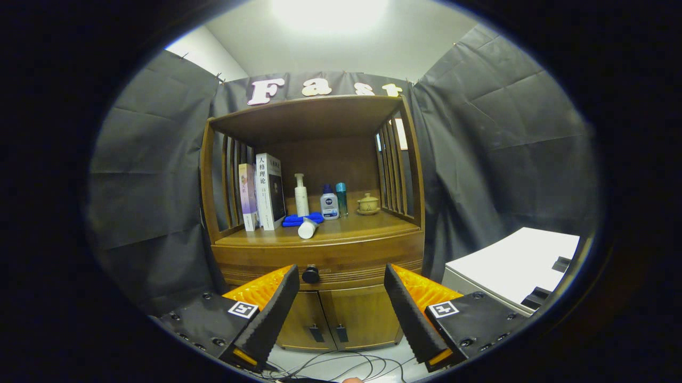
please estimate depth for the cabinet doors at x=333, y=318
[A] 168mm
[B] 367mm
B

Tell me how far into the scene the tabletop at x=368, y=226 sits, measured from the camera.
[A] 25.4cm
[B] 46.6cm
B

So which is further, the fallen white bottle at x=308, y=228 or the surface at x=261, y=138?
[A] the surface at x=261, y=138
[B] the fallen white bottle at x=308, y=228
A

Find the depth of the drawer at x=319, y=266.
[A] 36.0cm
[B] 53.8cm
A

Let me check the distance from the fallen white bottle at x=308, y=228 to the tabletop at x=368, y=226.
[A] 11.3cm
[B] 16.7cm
B

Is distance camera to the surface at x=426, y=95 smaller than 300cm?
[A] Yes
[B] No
A

